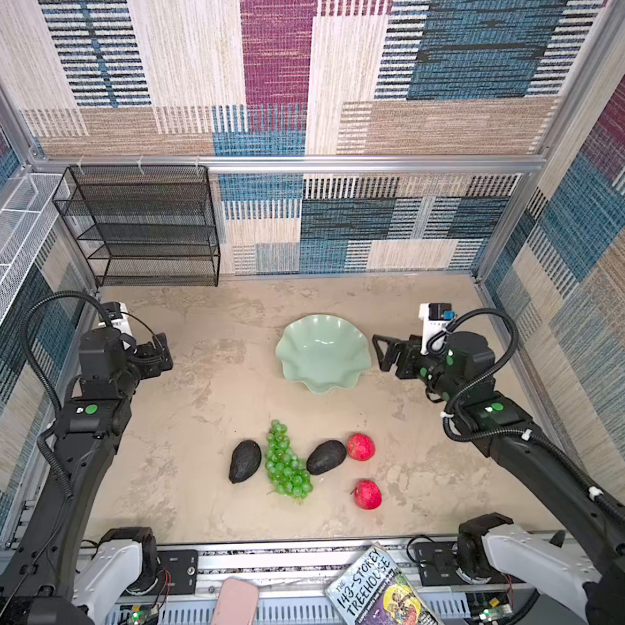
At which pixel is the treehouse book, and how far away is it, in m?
(373, 590), 0.709 m
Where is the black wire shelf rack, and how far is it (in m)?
(135, 225), 1.125 m
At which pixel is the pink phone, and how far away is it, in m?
(238, 601), 0.701 m
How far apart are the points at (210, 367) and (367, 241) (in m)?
0.584
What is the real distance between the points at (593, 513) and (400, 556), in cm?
44.7
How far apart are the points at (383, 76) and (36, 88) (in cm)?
71.8
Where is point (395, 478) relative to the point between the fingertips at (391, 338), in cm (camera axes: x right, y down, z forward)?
1.9, 29.7, 3.9
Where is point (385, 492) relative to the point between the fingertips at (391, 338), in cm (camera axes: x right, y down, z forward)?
-0.9, 31.6, 1.7
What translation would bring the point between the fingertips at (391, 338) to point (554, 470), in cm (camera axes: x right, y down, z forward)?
10.5, 14.5, -32.0
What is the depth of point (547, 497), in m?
0.501
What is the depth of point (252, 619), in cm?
68.7
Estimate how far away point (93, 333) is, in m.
0.602
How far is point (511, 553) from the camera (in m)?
0.591
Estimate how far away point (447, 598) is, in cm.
72.1
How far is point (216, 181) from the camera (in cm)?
103.2
